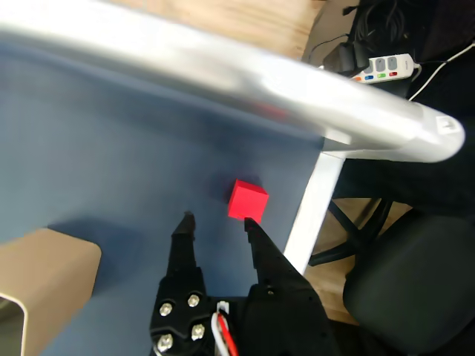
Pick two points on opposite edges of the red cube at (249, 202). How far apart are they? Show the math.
Actual span ≈ 3.2 cm
Opposite edges: (230, 197), (264, 207)
Apparent span = √((264 - 230)² + (207 - 197)²) = 35 px
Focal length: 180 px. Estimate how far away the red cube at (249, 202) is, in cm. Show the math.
Depth = focal length × actual span / apparent span = 180 × 3.2 / 35 = 16.5 cm
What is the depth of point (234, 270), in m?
0.210
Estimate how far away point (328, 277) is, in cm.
88.5
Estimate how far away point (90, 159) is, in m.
0.189
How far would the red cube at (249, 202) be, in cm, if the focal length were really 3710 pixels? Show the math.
Depth = focal length × actual span / apparent span = 3710 × 3.2 / 35 = 339.2 cm
